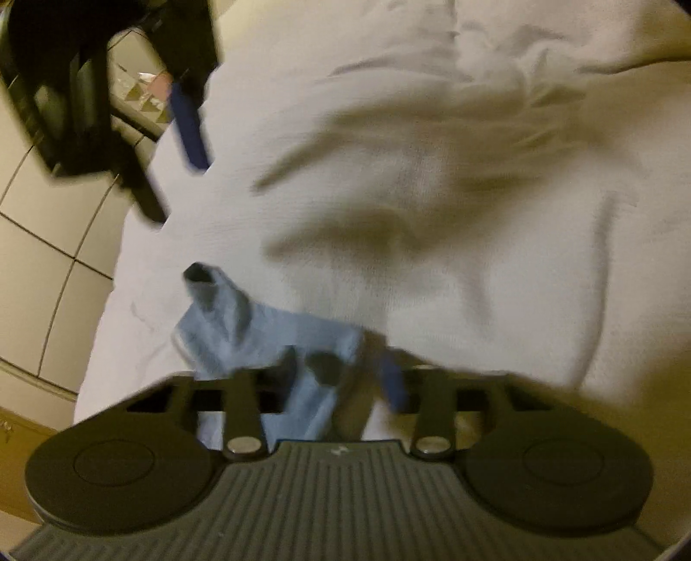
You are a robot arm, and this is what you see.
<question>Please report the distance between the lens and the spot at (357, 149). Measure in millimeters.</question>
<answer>Depth: 170 millimeters.</answer>
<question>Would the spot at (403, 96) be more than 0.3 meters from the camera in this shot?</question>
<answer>No.</answer>
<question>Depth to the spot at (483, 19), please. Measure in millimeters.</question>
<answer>Somewhere near 165 millimeters.</answer>
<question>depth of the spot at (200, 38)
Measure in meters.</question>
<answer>0.137 meters or so.</answer>
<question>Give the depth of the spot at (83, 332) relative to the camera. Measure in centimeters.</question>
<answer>About 137.6 centimeters.</answer>
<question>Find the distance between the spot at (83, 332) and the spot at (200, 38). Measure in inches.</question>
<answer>They're about 75.5 inches apart.</answer>
